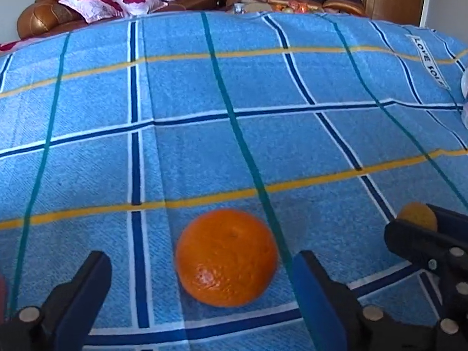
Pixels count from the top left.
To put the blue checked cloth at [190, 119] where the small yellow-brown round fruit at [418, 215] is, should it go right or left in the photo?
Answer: Right.
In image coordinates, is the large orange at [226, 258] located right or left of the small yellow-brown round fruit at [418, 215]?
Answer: Left.
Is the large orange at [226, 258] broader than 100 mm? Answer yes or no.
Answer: No.
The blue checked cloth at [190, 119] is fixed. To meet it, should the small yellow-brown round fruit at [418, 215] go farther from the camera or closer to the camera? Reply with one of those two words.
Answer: Farther.
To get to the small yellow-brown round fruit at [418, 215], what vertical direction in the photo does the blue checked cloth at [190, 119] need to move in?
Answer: Down.
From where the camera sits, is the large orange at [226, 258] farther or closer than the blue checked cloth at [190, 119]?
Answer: Closer.
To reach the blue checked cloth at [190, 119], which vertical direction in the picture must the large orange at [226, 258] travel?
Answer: Up.
